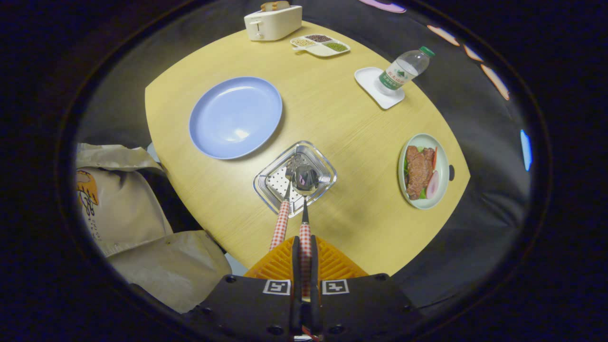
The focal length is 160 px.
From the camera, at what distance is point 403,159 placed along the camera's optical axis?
281mm

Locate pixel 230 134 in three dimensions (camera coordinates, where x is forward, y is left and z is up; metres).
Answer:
(0.287, 0.160, 0.102)

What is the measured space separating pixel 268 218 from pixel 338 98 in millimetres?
336

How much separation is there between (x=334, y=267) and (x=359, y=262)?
303 millimetres

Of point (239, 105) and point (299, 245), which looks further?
point (239, 105)

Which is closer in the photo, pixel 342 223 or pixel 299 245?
pixel 299 245

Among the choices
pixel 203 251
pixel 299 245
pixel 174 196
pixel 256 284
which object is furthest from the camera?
pixel 174 196

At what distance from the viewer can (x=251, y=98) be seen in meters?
0.286

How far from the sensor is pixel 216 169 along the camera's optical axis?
289 mm

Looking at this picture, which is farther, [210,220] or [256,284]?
[210,220]

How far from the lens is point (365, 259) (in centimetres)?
31.1

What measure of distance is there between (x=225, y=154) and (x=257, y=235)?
0.204 meters

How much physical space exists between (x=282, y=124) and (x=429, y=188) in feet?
1.259

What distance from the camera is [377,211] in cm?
31.2

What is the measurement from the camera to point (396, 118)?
0.317m

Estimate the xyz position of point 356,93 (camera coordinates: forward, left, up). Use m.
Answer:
(0.309, -0.118, 0.229)

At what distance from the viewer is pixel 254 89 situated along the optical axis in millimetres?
280

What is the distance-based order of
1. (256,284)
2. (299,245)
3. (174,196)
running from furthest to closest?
(174,196) > (299,245) > (256,284)

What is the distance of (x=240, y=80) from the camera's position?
26.1cm

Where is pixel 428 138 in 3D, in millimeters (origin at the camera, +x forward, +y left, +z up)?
(301, -316, 114)

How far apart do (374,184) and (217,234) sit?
375mm

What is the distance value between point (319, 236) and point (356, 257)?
0.119 metres

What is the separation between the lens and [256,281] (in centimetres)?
6.3
